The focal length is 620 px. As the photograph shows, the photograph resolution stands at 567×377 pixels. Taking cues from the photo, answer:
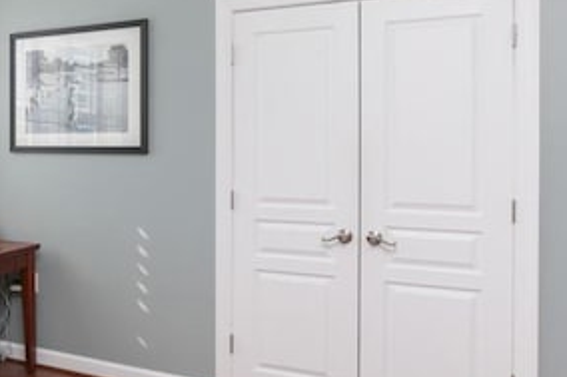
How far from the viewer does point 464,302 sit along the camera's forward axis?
297 centimetres

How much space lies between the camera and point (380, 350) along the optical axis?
10.1 ft

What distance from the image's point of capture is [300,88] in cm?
309

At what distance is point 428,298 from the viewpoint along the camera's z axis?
3.01m

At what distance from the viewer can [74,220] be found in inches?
139

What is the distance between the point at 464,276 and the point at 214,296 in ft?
3.91

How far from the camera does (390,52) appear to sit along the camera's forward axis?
2.96m

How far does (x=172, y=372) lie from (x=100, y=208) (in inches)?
38.8

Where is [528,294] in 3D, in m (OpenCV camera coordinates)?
(0.98, 0.43, 2.89)

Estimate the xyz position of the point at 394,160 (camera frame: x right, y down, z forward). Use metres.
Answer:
(0.48, -0.13, 2.99)

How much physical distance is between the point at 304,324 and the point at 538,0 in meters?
1.76

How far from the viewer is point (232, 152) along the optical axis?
10.5ft

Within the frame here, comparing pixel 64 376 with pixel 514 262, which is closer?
pixel 514 262

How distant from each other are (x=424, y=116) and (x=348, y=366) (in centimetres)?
122

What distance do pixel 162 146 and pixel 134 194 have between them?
0.32 metres

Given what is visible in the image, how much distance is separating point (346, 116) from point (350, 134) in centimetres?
9

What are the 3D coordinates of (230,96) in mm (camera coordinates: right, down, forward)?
(-282, -472, 3188)

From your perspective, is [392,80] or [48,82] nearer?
[392,80]

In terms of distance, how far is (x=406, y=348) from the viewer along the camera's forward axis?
305cm

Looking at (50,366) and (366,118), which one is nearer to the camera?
(366,118)

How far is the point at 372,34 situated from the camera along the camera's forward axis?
9.74 feet
